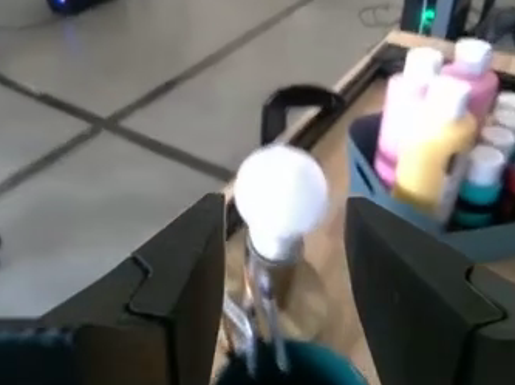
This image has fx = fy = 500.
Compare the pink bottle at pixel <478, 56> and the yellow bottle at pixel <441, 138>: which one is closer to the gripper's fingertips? the yellow bottle
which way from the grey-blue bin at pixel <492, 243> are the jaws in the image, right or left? left
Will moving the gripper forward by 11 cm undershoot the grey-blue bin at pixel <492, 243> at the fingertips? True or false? true
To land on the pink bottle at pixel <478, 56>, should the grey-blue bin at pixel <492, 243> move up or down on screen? up
